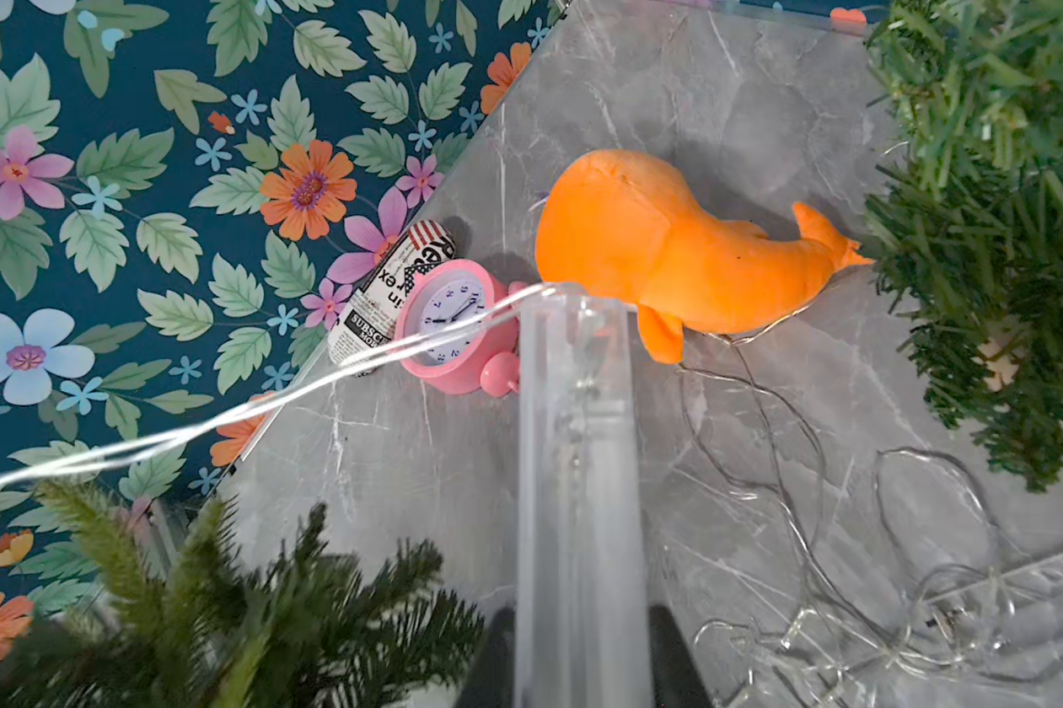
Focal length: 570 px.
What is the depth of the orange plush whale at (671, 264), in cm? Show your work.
True span ≈ 18.7 cm
Opposite edges: (539, 222), (804, 306)
Apparent span = √((804 - 539)² + (306 - 222)²) = 278 px
Depth = focal length · true span / apparent span = 570 · 18.7 / 278 = 38.3 cm
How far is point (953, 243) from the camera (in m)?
0.190
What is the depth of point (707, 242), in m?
0.371
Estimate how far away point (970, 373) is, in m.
0.227
